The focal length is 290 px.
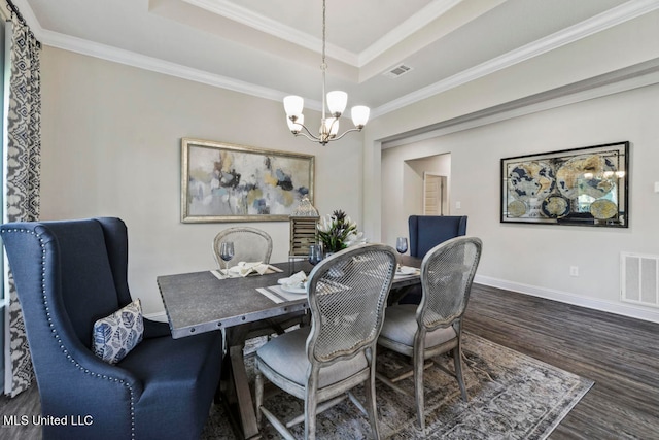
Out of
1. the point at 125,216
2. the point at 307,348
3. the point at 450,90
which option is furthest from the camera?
the point at 450,90

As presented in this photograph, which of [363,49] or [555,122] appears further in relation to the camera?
[555,122]

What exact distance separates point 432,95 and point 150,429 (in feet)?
13.1

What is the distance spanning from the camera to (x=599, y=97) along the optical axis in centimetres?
347

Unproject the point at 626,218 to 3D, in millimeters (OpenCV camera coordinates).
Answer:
(3371, -12, 3314)

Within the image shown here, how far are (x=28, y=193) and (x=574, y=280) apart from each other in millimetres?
5581

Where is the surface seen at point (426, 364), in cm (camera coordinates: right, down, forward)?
(74, 109, 221)

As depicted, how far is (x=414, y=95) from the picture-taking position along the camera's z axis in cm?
383

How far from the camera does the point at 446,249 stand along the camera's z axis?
4.97 ft

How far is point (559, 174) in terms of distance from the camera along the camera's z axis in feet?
12.7

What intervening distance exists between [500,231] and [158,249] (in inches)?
185

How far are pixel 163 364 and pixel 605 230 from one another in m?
4.63

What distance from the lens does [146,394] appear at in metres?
1.17

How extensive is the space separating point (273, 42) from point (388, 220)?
14.8ft

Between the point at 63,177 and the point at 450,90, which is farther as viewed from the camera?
the point at 450,90

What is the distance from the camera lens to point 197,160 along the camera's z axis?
3.23 m

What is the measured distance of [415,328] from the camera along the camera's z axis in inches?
67.7

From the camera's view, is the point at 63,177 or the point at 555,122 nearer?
the point at 63,177

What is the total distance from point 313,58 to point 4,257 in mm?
3099

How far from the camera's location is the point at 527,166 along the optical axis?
13.7ft

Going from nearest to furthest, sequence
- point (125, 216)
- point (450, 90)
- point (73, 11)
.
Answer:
point (73, 11) → point (125, 216) → point (450, 90)

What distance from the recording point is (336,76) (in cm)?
333

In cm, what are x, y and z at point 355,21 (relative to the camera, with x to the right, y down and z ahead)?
(25, -188, 277)
